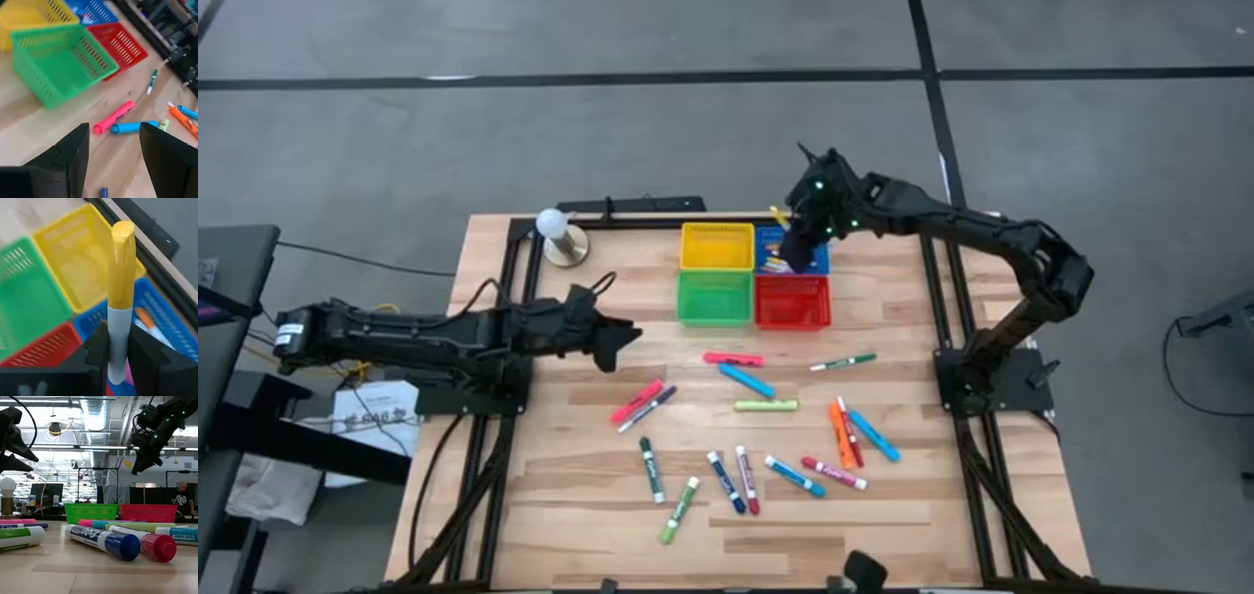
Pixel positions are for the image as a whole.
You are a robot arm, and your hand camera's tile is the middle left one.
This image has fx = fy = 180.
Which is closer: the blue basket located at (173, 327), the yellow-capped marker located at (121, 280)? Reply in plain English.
The yellow-capped marker.
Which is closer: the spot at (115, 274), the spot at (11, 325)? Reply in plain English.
The spot at (115, 274).
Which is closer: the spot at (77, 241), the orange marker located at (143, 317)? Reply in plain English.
The orange marker located at (143, 317).
